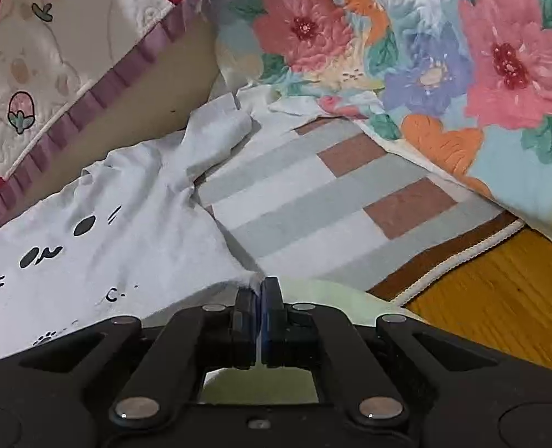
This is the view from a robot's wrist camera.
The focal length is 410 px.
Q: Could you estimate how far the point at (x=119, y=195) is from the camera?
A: About 0.565 m
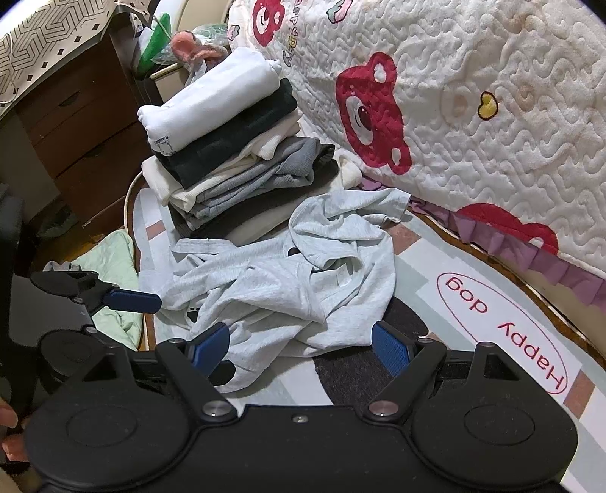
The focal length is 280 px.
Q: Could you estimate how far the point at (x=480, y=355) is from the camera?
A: About 0.075 m
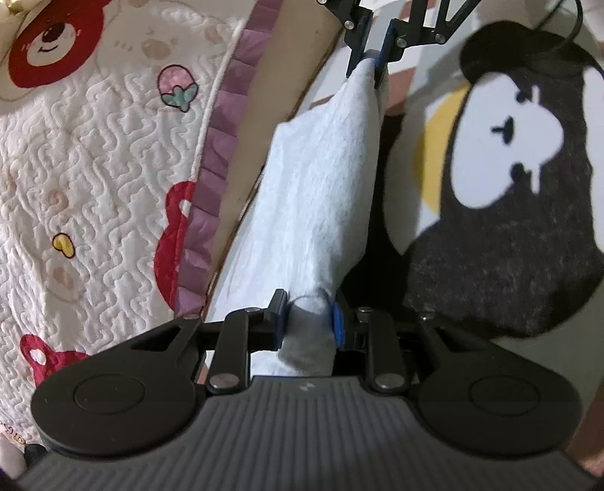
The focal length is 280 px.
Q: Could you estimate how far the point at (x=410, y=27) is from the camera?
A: About 0.141 m
